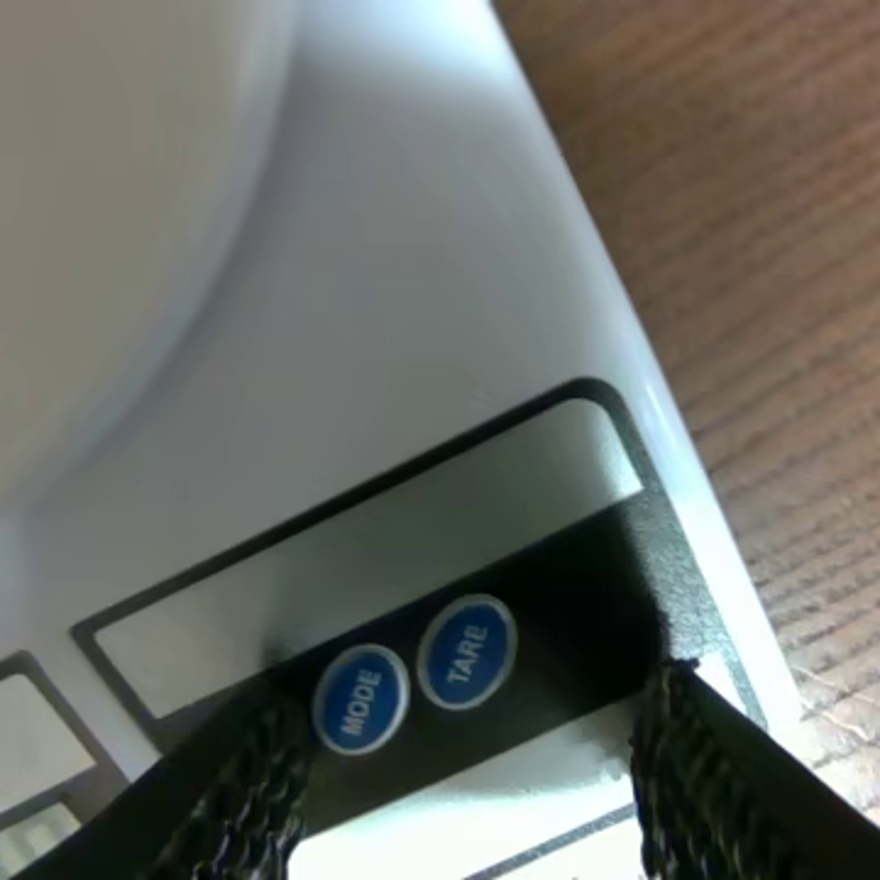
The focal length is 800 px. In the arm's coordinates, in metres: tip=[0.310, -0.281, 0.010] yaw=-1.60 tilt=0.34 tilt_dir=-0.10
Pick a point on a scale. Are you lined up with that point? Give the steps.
Scale: at (397, 460)
Where the gripper would land: (461, 715)
Gap right in the image ~ -0.007 m
Gap up in the image ~ 0.032 m
Image right, in the arm's axes = (cos(yaw), sin(yaw)) = (cos(-1.60), sin(-1.60)) = (-0.029, -1.000)
Image up, in the arm's axes = (-sin(yaw), cos(yaw)) = (1.000, -0.029)
Move = gap right * image right + gap up * image up = -0.007 * (-0.029, -1.000) + 0.032 * (1.000, -0.029) = (0.032, 0.006) m
New position = tip + move = (0.310, -0.281) + (0.032, 0.006) = (0.342, -0.275) m
Length of the move = sqrt(0.032**2 + 0.006**2) = 0.033 m
Lined up (within 0.02 m)? 0.033 >= 0.02, so no
